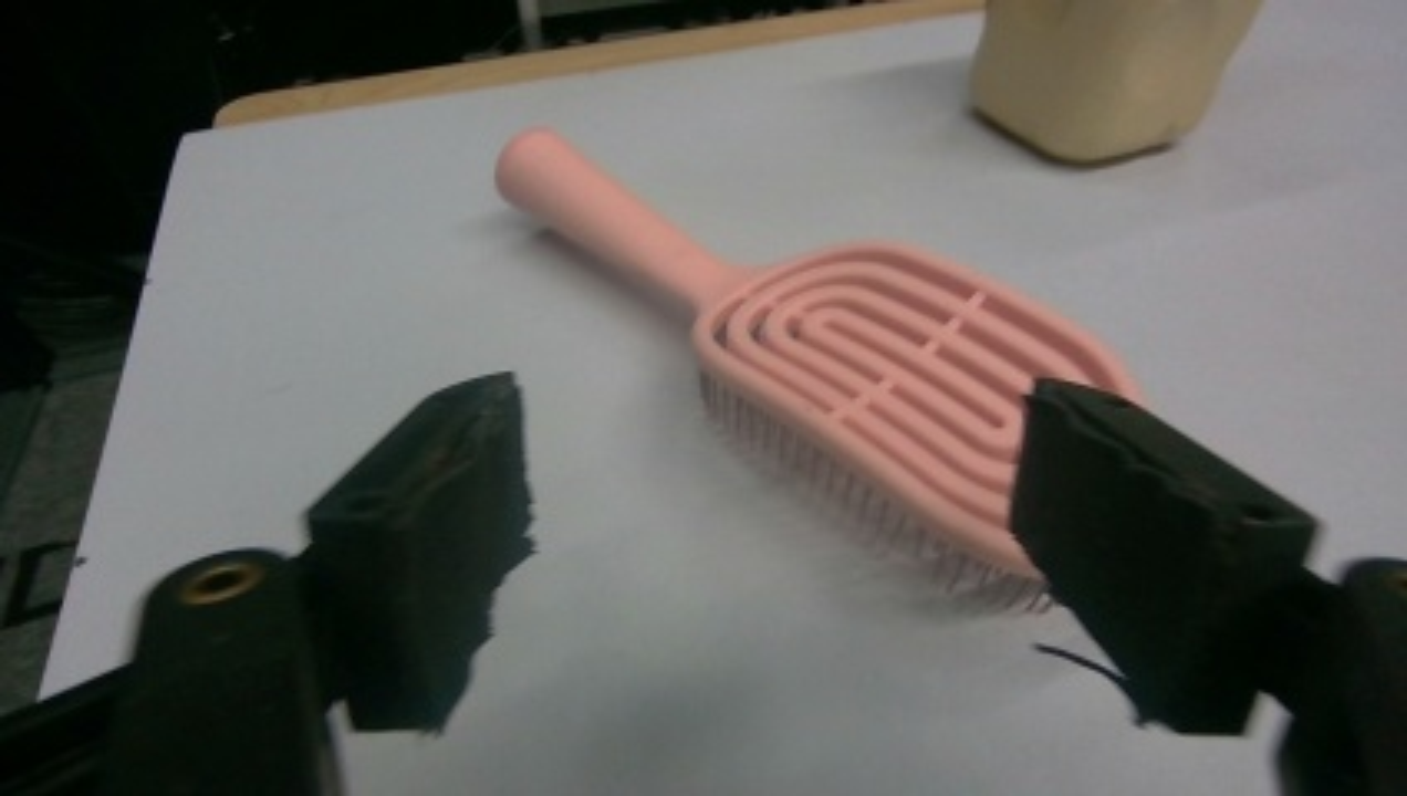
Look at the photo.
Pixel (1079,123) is 0.021 m above the work surface.
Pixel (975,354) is 0.034 m above the work surface.
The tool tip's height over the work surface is 0.066 m.
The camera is 0.152 m above the work surface.
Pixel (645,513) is 0.000 m above the work surface.
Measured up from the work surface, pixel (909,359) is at 0.032 m.
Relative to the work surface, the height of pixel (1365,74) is 0.000 m.
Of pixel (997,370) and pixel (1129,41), pixel (1129,41) is higher.
